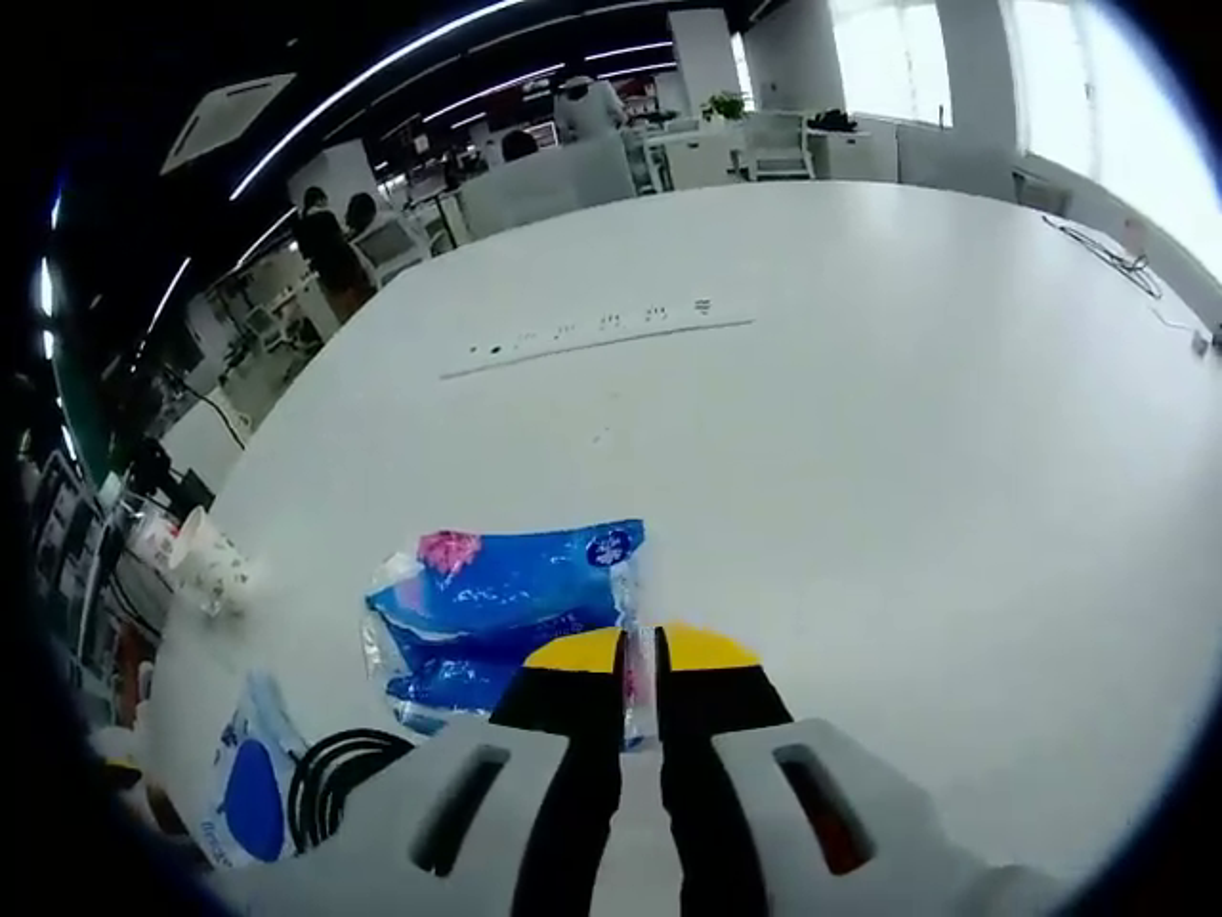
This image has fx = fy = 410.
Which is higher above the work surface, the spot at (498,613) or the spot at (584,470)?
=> The spot at (498,613)
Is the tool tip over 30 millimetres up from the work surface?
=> Yep
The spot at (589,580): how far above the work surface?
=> 30 millimetres
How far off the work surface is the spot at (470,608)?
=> 36 millimetres
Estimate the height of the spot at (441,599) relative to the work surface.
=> 37 millimetres
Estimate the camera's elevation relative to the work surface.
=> 193 millimetres
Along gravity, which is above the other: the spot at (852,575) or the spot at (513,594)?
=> The spot at (513,594)
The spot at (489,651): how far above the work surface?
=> 31 millimetres
